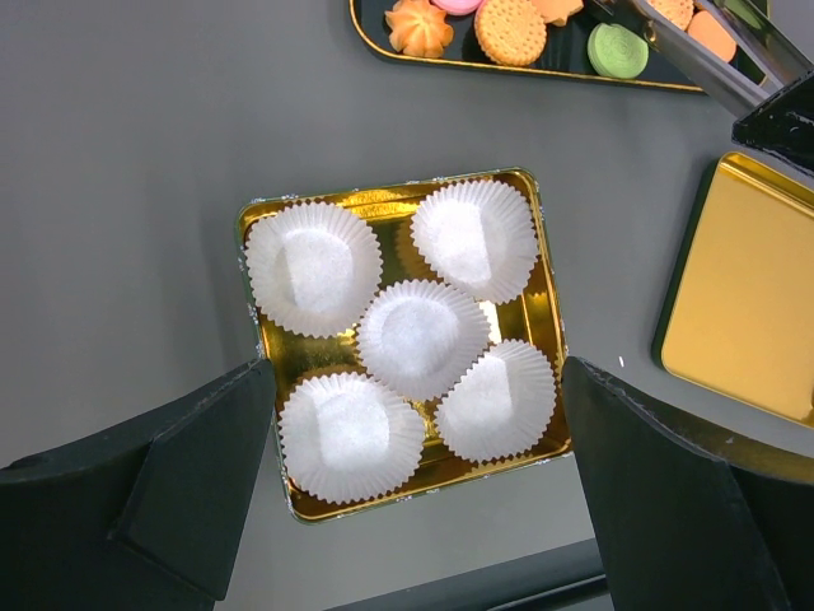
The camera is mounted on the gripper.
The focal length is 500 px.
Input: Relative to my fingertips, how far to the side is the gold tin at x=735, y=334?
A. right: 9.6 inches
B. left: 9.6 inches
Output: A. right: 9.6 inches
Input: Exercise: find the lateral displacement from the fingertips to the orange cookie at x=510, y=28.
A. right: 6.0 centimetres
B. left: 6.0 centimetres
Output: A. right: 6.0 centimetres
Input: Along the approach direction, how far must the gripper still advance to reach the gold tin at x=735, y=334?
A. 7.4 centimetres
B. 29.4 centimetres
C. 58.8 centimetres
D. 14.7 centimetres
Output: D. 14.7 centimetres
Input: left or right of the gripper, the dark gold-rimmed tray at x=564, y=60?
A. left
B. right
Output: B. right
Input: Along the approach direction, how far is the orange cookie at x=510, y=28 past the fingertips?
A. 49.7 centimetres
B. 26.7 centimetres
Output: B. 26.7 centimetres
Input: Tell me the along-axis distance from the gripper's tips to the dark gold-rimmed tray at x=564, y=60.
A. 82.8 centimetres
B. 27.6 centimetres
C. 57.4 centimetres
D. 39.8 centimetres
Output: B. 27.6 centimetres
